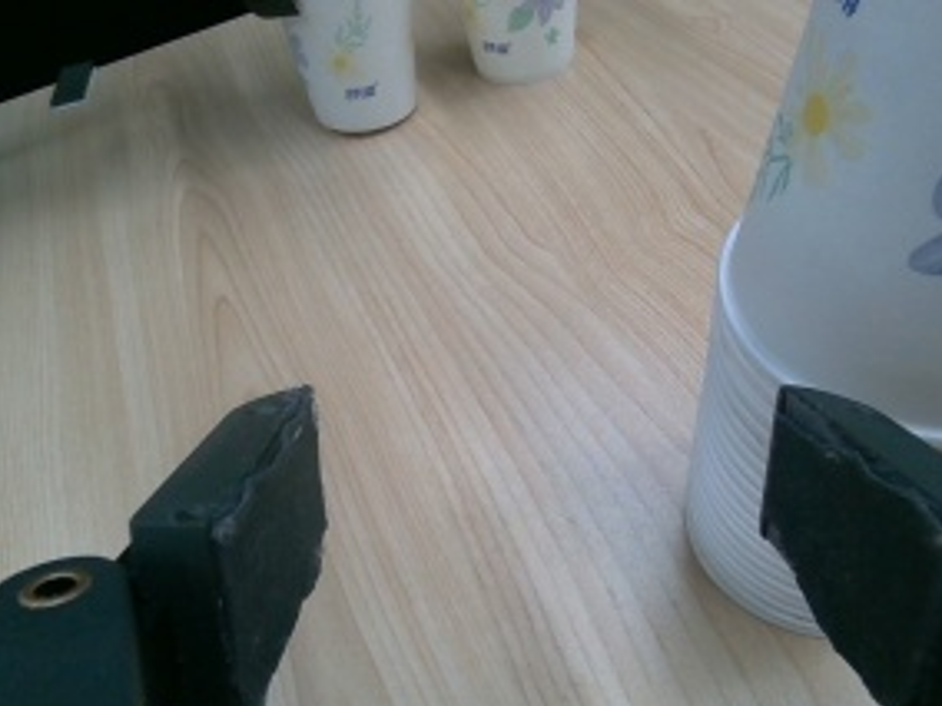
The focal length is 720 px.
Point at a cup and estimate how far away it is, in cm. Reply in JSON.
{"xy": [349, 34], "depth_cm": 32.3}
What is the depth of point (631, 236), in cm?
29.0
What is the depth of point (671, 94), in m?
0.345
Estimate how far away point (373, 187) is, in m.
0.336
